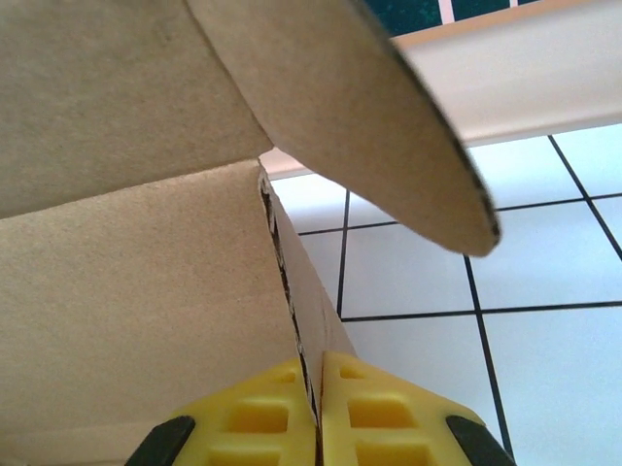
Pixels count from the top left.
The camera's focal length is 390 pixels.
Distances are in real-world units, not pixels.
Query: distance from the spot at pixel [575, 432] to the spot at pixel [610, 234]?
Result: 15.2 cm.
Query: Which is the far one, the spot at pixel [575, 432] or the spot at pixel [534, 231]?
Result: The spot at pixel [534, 231].
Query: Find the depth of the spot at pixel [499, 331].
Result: 25.1 cm.
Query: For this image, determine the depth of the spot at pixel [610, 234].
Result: 27.8 cm.
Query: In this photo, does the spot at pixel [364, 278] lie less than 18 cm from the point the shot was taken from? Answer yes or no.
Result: No.
